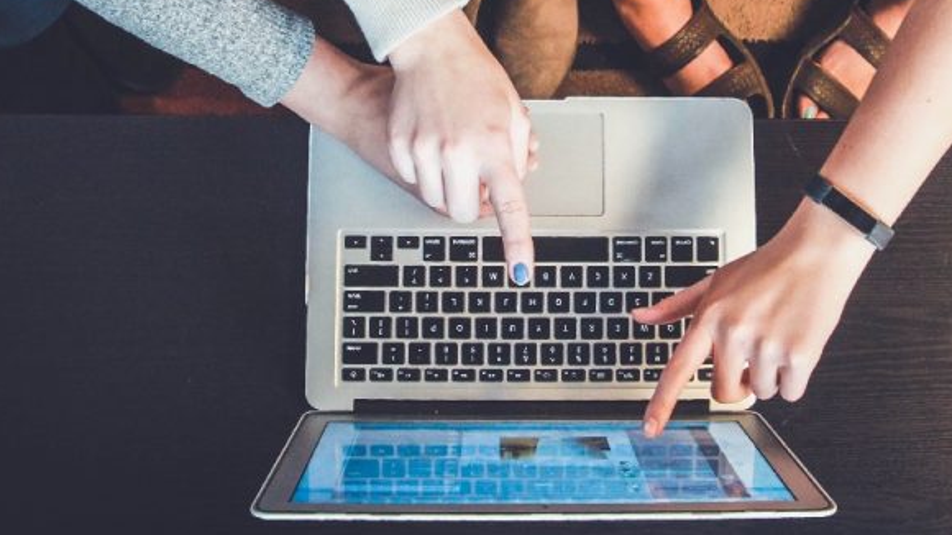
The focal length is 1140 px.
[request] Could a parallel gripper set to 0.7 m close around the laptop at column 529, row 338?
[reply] Yes.
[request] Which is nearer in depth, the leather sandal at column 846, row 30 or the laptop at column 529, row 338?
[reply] Between the leather sandal at column 846, row 30 and the laptop at column 529, row 338, the one more in the foreground is the laptop.
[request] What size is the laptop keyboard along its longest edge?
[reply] The length of the laptop keyboard is about 0.261 m.
